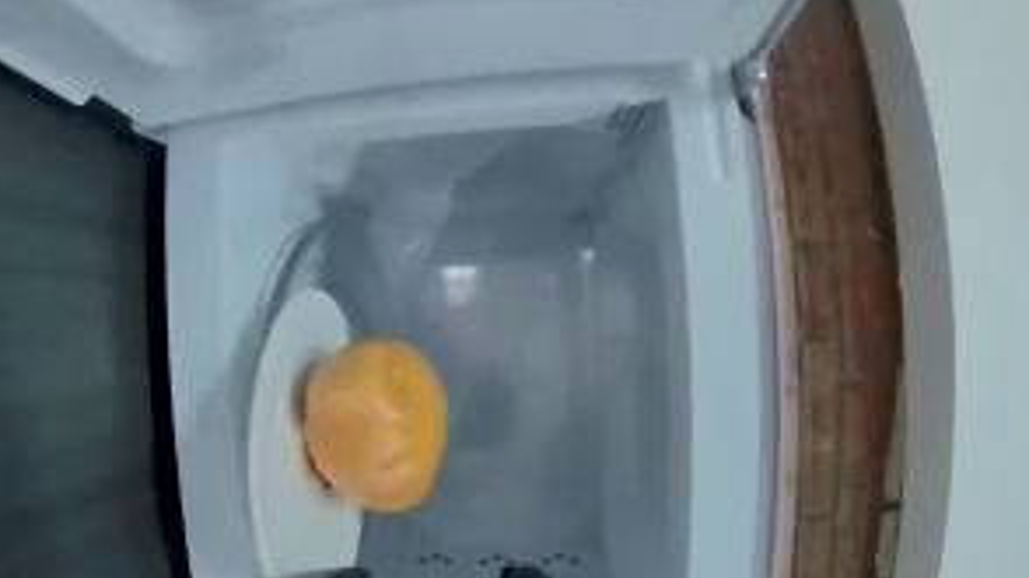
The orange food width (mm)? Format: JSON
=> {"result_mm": 63}
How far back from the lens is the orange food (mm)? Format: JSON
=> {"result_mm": 216}
